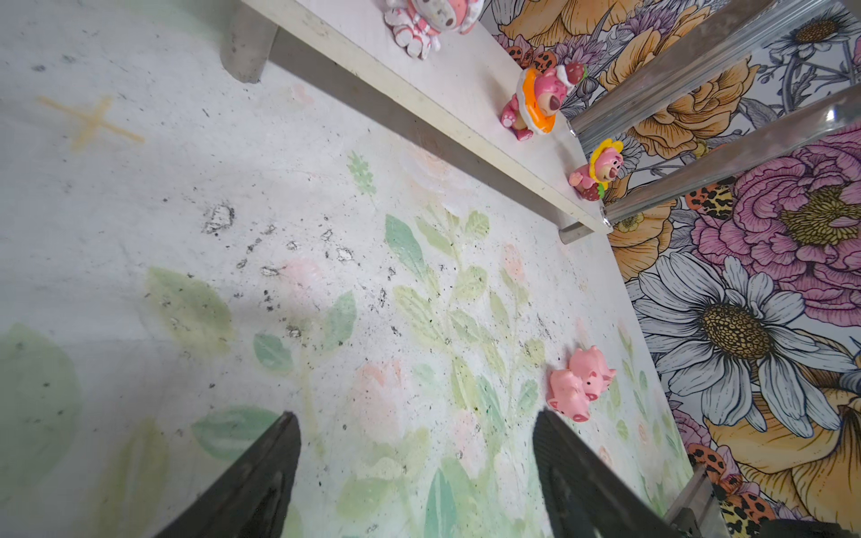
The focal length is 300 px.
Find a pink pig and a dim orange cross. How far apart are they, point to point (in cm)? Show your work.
Pink pig: at (569, 400), depth ≈ 28.1 cm
Dim orange cross: at (94, 120), depth ≈ 13.3 cm
Offset across the image ≈ 33.6 cm
Depth offset = 28.1 - 13.3 = 14.8 cm
Distance = √(offset across the image² + depth offset²) = √(33.6² + 14.8²) = 36.7 cm
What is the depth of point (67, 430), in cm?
10.0
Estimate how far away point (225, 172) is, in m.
0.163
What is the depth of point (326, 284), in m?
0.180
